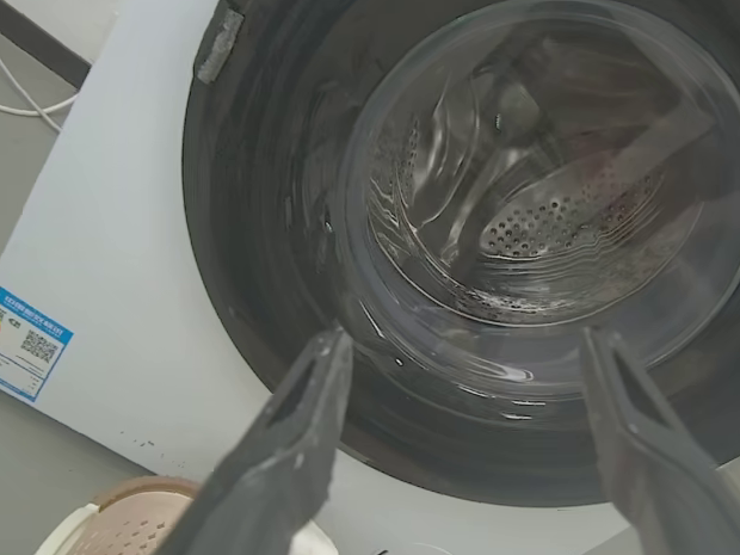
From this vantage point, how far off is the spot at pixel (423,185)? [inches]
18.9 inches
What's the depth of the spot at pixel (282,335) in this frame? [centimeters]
47.9 centimeters
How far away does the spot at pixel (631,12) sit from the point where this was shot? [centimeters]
35.4 centimeters
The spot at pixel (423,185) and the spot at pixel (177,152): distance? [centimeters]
18.1 centimeters
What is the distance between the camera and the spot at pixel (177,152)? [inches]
18.1 inches
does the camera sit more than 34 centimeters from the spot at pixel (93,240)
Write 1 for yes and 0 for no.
1
